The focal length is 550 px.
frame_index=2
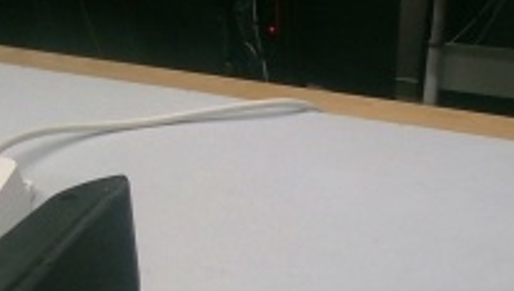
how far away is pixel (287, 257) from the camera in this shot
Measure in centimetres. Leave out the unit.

28.4

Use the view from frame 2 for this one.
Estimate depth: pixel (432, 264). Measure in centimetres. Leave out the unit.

27.2

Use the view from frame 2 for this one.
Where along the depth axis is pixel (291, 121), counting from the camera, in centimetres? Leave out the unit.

45.1

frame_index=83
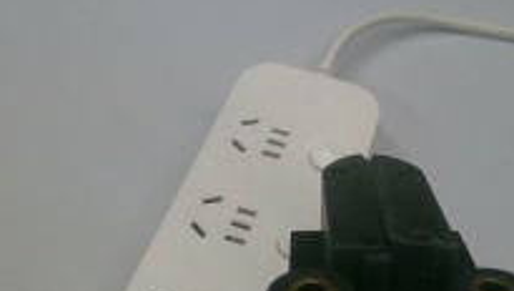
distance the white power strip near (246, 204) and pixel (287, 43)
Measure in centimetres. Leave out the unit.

13.3

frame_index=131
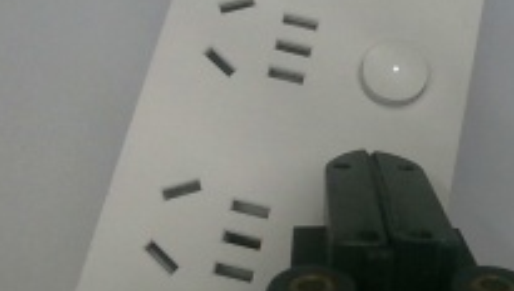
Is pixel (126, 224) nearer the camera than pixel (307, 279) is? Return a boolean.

false

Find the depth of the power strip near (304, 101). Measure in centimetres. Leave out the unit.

11.9

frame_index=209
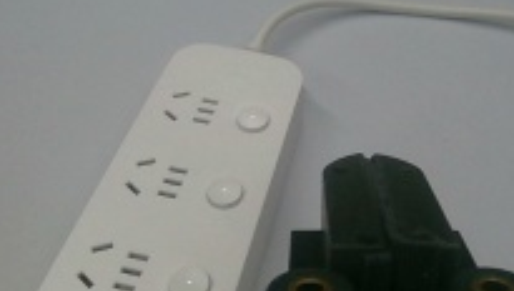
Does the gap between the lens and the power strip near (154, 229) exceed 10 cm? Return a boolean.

true

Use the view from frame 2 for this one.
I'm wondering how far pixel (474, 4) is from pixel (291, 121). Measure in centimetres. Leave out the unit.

184.2

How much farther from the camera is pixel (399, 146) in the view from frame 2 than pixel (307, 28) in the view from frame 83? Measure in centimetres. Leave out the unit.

7.1

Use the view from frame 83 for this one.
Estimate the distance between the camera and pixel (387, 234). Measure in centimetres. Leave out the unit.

8.0

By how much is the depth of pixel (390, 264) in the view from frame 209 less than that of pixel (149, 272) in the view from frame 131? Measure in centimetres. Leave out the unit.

3.2

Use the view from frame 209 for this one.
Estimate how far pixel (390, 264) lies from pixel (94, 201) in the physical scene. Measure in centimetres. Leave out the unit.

17.1

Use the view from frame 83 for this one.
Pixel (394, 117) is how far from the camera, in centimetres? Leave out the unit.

29.1

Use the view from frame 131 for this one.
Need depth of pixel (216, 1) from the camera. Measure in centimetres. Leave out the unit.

12.7

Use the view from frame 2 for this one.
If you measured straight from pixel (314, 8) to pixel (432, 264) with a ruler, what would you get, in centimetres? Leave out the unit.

200.5

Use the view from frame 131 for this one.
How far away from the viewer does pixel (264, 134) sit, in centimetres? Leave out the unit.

11.7

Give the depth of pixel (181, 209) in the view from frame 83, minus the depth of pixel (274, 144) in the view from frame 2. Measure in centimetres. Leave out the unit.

-19.4

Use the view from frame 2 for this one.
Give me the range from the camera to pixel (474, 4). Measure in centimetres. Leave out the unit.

202.4

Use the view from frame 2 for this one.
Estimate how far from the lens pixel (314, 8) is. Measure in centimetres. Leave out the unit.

217.9

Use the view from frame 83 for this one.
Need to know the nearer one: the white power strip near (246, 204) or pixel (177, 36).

white power strip near (246, 204)

